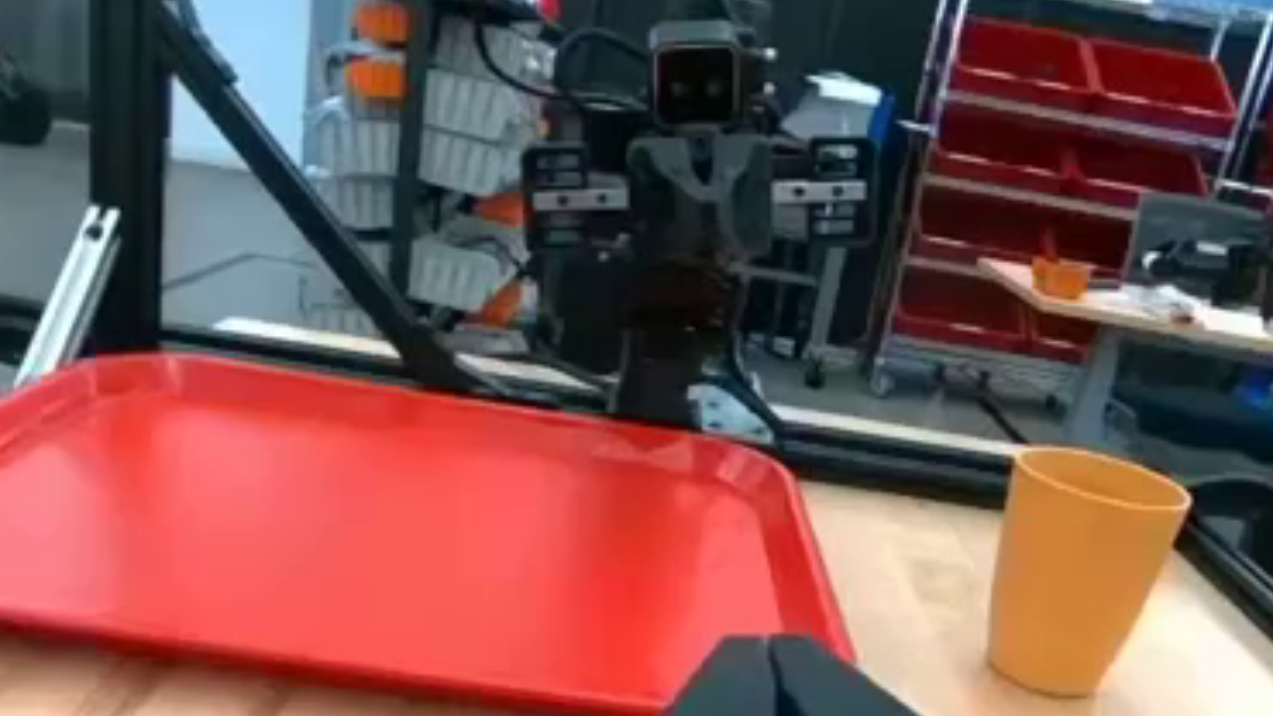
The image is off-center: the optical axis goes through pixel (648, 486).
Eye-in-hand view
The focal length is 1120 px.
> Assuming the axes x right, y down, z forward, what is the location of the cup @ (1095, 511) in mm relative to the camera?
(190, 10, 476)
